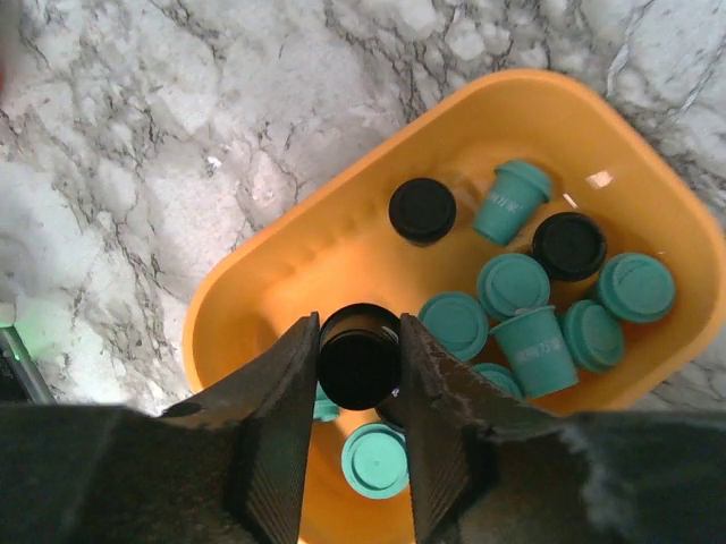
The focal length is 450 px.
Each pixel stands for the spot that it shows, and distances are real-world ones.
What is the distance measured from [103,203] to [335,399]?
262 mm

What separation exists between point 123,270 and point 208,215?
0.069 metres

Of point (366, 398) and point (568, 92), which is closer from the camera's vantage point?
point (366, 398)

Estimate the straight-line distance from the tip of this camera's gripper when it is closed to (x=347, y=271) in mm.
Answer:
130

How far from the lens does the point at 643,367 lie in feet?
0.667

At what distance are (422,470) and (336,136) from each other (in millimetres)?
248

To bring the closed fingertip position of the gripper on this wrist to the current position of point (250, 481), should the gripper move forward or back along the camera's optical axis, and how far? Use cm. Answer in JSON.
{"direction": "back", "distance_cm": 8.9}

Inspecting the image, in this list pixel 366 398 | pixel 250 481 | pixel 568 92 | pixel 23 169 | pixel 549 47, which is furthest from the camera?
pixel 23 169

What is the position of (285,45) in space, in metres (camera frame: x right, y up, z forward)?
(-0.057, 0.162, 0.313)

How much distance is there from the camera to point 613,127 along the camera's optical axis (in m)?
0.210

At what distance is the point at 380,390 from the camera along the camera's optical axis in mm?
134

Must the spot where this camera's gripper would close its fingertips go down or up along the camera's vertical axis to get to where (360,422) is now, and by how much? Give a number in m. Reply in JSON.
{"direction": "down", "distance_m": 0.069}

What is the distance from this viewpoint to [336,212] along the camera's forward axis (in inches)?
9.48

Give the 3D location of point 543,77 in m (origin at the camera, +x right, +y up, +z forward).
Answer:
(0.088, 0.097, 0.217)

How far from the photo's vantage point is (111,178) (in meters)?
0.311

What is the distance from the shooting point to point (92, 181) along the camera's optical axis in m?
0.313

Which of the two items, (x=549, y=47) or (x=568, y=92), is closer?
(x=568, y=92)

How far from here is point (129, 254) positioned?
0.300 metres

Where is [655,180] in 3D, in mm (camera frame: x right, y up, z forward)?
(136, 44, 208)

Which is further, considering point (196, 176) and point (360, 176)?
point (196, 176)

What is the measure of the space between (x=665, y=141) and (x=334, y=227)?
21.0 centimetres

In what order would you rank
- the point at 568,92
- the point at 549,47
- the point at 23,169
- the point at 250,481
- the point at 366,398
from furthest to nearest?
the point at 23,169
the point at 549,47
the point at 568,92
the point at 366,398
the point at 250,481

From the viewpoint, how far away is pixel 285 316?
278 mm

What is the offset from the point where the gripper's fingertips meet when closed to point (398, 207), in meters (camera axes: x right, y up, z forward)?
(0.023, 0.054, 0.089)

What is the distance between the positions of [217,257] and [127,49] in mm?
180

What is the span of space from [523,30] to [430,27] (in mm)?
62

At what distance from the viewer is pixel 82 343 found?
0.963ft
